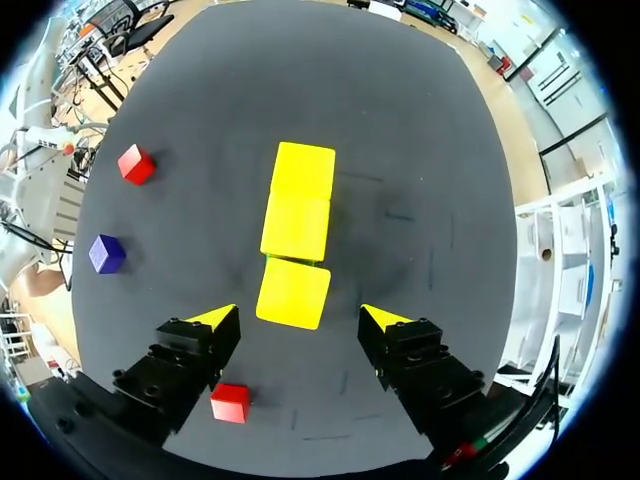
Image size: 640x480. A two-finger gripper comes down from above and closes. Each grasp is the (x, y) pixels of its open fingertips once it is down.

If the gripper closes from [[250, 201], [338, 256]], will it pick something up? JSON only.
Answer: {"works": true}

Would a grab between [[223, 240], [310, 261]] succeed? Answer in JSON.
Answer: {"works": false, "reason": "finger_hits_object"}

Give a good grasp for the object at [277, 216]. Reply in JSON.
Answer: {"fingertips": [[251, 232], [336, 240]]}

